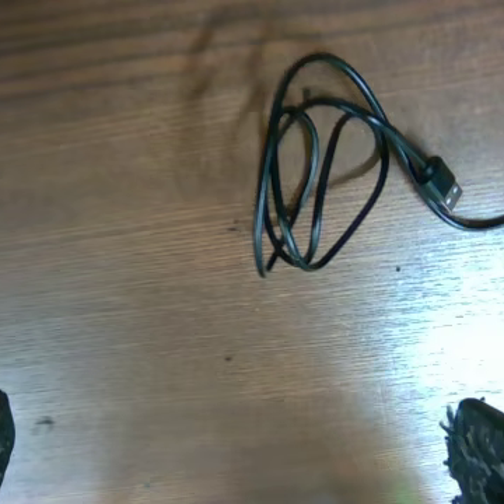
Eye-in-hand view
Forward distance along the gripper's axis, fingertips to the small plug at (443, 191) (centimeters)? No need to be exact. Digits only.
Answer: 12
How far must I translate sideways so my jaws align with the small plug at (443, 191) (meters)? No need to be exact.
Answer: right 0.09
